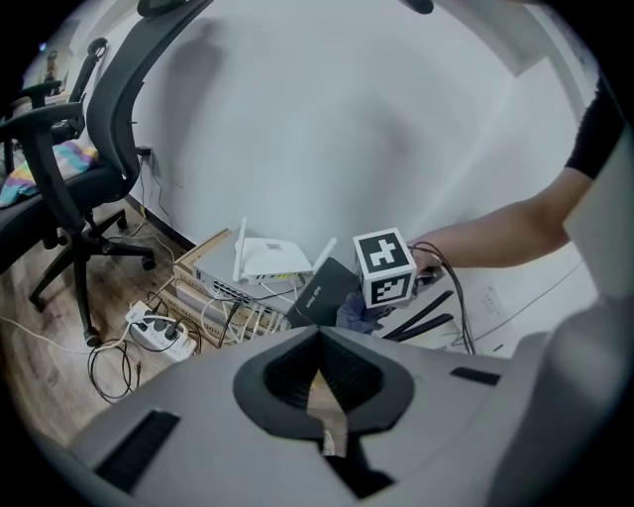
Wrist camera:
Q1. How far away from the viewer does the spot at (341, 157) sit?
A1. about 13.9in

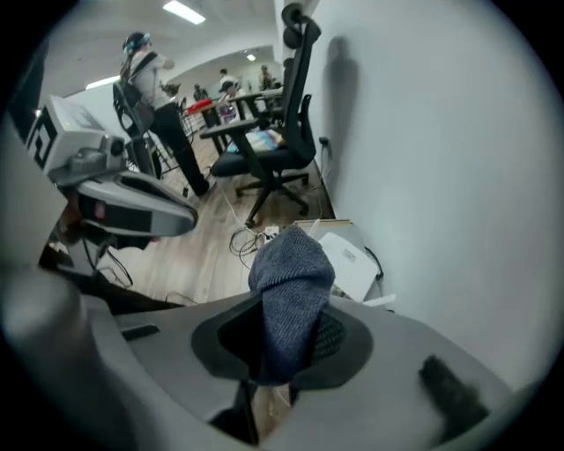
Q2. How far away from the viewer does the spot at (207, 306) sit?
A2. about 2.5in

